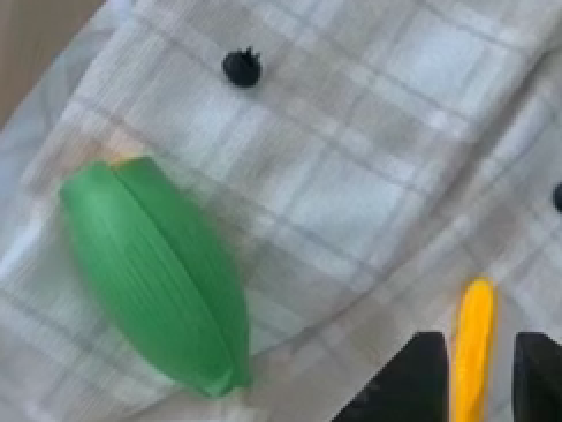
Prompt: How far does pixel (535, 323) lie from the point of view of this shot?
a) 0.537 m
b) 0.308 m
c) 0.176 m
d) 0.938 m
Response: b

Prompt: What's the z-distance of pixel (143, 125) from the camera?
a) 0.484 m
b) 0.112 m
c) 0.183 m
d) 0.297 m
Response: d

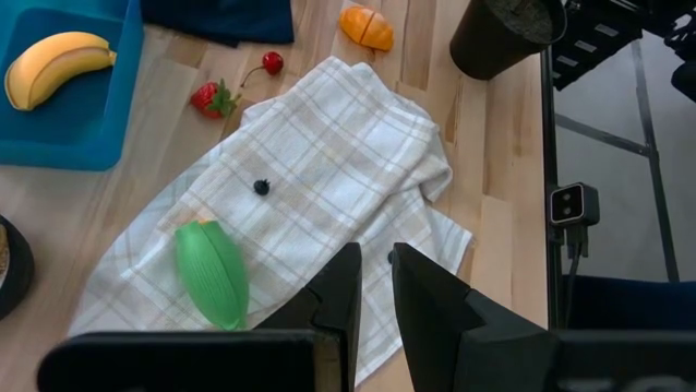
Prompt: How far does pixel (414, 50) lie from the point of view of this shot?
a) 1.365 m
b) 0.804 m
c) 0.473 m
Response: c

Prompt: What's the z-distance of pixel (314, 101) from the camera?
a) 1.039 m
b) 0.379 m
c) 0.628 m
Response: b

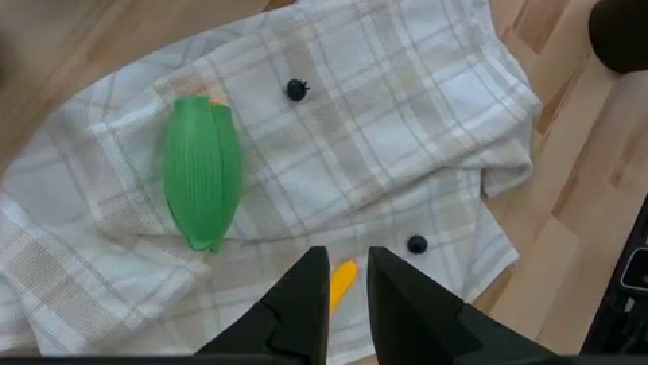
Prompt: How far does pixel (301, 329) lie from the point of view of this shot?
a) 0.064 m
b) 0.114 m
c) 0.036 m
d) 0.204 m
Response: a

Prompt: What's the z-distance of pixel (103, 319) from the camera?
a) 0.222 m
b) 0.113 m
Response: a

